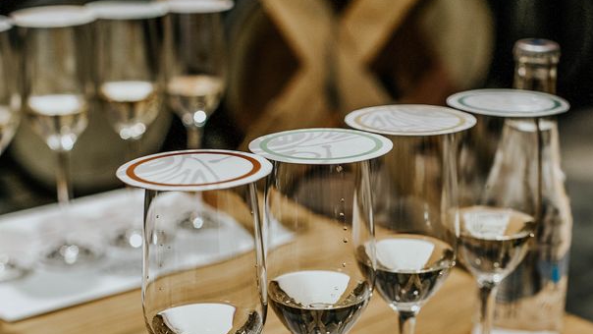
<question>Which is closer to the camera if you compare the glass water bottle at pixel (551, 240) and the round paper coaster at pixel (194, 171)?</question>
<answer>the round paper coaster</answer>
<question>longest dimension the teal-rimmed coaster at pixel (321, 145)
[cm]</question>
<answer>7.1 cm</answer>
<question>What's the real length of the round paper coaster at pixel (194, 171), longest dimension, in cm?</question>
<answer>7.3 cm</answer>
